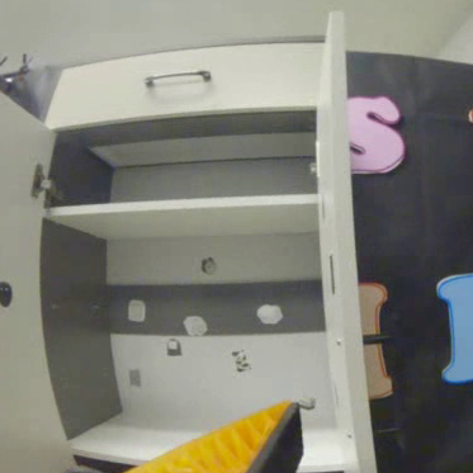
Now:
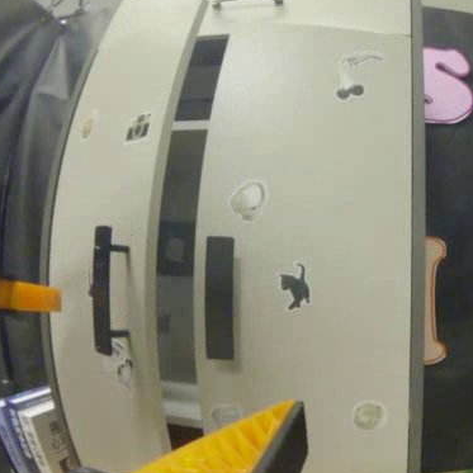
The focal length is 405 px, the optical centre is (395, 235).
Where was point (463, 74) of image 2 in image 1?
[394, 121]
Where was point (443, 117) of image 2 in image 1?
[375, 167]
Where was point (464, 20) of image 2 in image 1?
[393, 64]
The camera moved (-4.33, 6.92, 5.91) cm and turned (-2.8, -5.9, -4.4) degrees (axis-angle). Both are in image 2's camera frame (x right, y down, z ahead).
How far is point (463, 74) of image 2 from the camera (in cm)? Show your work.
In image 1: (394, 121)
Lens distortion: too large to triangulate
Depth by eye: about 90.5 cm
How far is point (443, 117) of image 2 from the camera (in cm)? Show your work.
In image 1: (375, 167)
Lens distortion: too large to triangulate
Depth by eye: about 87.5 cm
